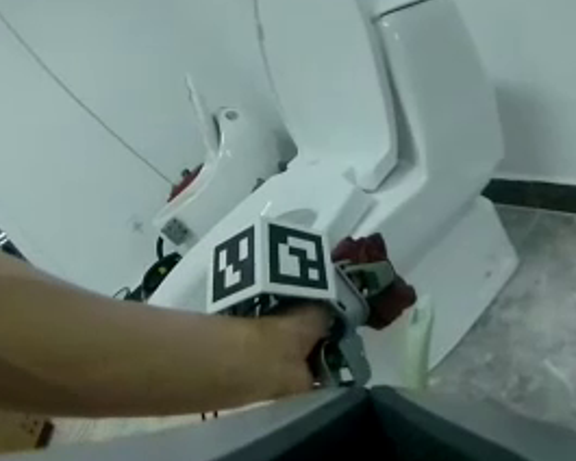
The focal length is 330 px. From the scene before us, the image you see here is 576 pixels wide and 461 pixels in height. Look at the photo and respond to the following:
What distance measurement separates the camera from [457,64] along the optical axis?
0.411 meters

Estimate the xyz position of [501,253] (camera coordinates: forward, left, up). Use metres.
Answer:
(0.622, -0.464, -0.052)

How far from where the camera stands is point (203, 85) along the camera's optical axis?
2022 mm

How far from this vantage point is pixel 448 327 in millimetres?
593

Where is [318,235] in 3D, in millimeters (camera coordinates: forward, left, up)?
(283, -26, -5)

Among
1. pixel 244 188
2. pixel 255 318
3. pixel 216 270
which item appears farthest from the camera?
pixel 244 188

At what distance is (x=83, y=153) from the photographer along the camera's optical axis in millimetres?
1868

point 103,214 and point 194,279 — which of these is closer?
point 194,279

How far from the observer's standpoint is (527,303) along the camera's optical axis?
0.558 metres

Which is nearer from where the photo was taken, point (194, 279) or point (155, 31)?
point (194, 279)

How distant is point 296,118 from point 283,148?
40.22 inches

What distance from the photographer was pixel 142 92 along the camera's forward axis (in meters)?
1.898

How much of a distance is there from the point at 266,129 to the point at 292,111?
2.650ft

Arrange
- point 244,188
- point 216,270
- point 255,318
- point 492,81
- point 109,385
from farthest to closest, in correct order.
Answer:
point 244,188 → point 492,81 → point 216,270 → point 255,318 → point 109,385

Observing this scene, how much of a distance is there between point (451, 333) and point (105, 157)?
80.25 inches

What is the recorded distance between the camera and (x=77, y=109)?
1.808 metres

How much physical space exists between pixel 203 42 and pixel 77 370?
198.1 centimetres

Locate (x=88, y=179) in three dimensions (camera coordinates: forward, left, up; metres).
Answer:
(1.903, 1.200, 0.294)

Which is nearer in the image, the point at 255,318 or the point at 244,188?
the point at 255,318

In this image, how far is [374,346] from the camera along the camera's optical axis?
545 millimetres

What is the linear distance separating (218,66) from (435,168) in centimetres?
173.2

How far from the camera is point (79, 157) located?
73.49 inches

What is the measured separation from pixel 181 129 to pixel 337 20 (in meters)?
1.754
